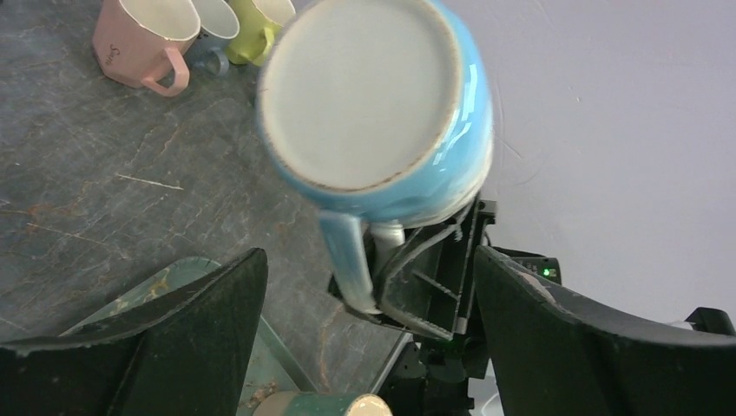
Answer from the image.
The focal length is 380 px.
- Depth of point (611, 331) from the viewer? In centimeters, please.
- Its depth is about 6.8cm.
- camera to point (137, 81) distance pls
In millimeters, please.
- About 420mm from the camera.
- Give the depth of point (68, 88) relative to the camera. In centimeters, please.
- Depth: 39.0cm.
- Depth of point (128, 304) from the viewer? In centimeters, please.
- Approximately 35.2cm.
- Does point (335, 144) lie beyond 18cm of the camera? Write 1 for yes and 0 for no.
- 0
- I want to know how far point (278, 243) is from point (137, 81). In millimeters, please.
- Just about 255mm.
